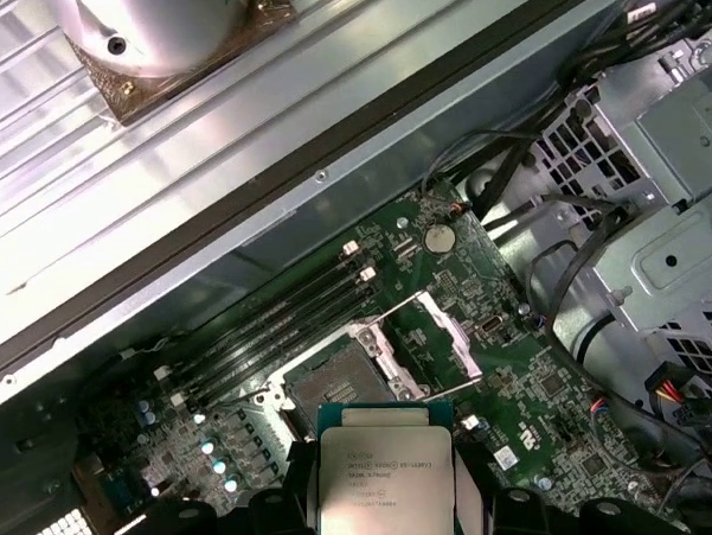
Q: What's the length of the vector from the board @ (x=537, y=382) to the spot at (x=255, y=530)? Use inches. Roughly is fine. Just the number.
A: 10
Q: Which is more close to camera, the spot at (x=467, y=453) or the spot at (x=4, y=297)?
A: spot at (x=467, y=453)
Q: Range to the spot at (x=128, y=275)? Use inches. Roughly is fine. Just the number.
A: 7
